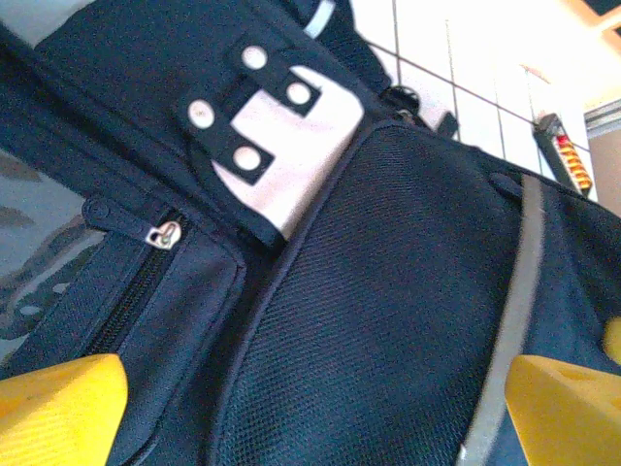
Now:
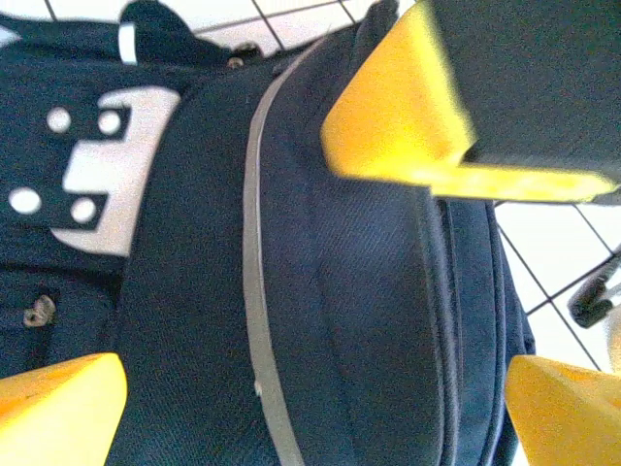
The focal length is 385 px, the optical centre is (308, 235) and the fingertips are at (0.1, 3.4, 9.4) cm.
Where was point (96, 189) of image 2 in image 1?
[265, 147]
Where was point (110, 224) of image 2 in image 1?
[266, 188]
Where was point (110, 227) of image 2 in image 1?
[265, 191]
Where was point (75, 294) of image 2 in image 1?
[211, 238]
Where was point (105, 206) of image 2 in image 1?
[267, 168]
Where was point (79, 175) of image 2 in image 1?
[251, 121]
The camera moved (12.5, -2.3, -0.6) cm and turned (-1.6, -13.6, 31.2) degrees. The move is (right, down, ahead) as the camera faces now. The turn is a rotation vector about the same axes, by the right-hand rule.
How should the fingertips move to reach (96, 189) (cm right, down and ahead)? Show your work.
Match in image 1: (265, 147)
Lens distortion: small
Without the rotation = (265, 147) rotated by (1.6, 13.6, -31.2) degrees = (310, 148)
Disparity in x = 310 - 96 = 214 px
Pixels from centre = 310 - 308 = 2 px
Depth = (focal length * move right - pixels from centre * move ahead) / disparity = (385 * 12.5 - 2 * (-0.6)) / 214 = (4812.5 - (-1.2)) / 214 = 4813.7 / 214 = 22.5 cm
Right of the camera = (x - centre x) * depth / focal length = (96 - 308) * 22.5 / 385 = -12.4 cm
Down from the camera = (y - centre y) * depth / focal length = (189 - 235) * 22.5 / 385 = -2.7 cm
From the fingertips = (right, down, depth) - fingertips = (-12.4, -2.7, 22.5) - (0.1, 3.4, 9.4) = (-12.5, -6.1, 13.1) cm
Between the fingers? no
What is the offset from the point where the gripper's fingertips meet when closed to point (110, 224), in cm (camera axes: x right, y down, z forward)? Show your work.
Match in image 1: (266, 188)
Lens distortion: small
Without the rotation = (266, 188) rotated by (1.6, 13.6, -31.2) degrees = (332, 182)
Disparity in x = 332 - 110 = 222 px
Pixels from centre = 332 - 308 = 24 px
Depth = (focal length * move right - pixels from centre * move ahead) / disparity = (385 * 12.5 - 24 * (-0.6)) / 222 = (4812.5 - (-14.4)) / 222 = 4826.9 / 222 = 21.7 cm
Right of the camera = (x - centre x) * depth / focal length = (110 - 308) * 21.7 / 385 = -11.2 cm
Down from the camera = (y - centre y) * depth / focal length = (224 - 235) * 21.7 / 385 = -0.6 cm
From the fingertips = (right, down, depth) - fingertips = (-11.2, -0.6, 21.7) - (0.1, 3.4, 9.4) = (-11.3, -4.0, 12.3) cm
Between the fingers? no
